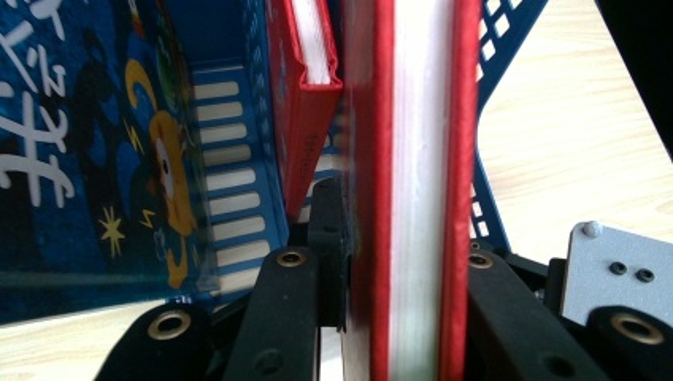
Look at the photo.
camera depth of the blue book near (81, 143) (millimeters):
110
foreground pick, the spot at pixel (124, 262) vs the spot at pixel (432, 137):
spot at pixel (432, 137)
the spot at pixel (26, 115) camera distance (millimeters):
86
